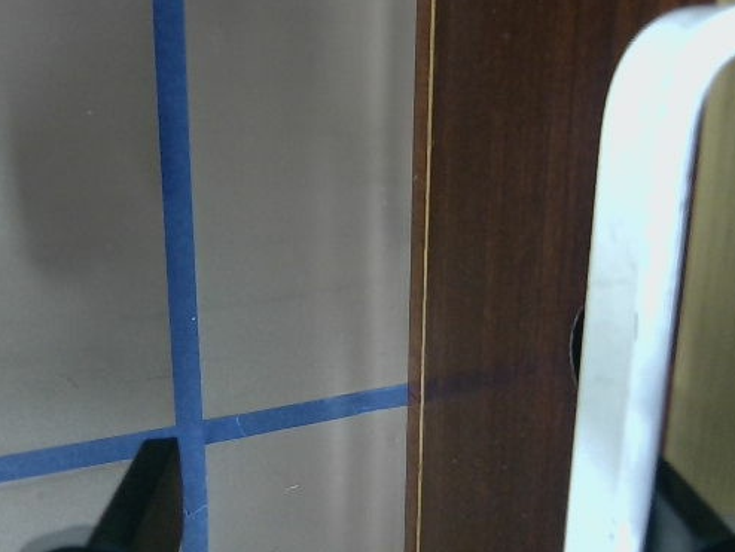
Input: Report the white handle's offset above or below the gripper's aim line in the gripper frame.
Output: up 8 centimeters
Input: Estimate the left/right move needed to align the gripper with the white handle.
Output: right 5 centimeters
